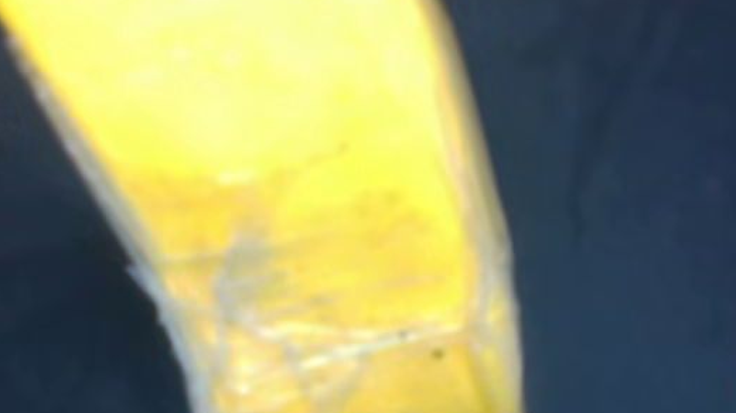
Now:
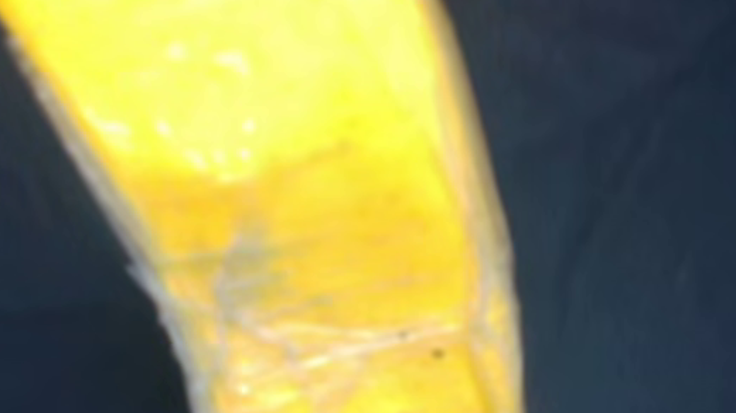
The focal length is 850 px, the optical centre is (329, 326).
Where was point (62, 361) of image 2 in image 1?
[16, 299]
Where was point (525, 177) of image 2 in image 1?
[544, 63]
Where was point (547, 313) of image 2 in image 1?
[570, 224]
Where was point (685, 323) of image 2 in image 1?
[729, 229]
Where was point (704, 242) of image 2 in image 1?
out of view
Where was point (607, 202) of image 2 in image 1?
[640, 90]
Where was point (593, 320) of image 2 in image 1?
[624, 230]
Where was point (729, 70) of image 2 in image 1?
out of view
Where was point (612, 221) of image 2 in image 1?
[645, 112]
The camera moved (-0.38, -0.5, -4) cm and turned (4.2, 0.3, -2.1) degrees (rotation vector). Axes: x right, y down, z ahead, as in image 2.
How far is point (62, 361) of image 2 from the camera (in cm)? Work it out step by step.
Same point in image 1: (16, 299)
Lens distortion: small
With the camera's turn undone = (16, 299) rotated by (-4.2, -0.3, 2.1) degrees = (11, 350)
Shift in x = 11 - 62 = -51 px
Pixels from centre = 11 - 329 = -318 px
Depth = (focal length * move right - pixels from centre * move ahead) / shift = (850 * (-0.38) - (-318) * (-4)) / (-51) = (-323 - 1272) / (-51) = -1595 / (-51) = 31.3 cm
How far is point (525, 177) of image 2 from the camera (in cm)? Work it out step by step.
Same point in image 1: (544, 63)
Lens distortion: small
With the camera's turn undone = (544, 63) rotated by (-4.2, -0.3, 2.1) degrees = (543, 138)
Shift in y = 138 - 177 = -39 px
Pixels from centre = 138 - 326 = -188 px
Depth = (focal length * move down - pixels from centre * move ahead) / shift = (850 * (-0.5) - (-188) * (-4)) / (-39) = (-425 - 752) / (-39) = -1177 / (-39) = 30.2 cm
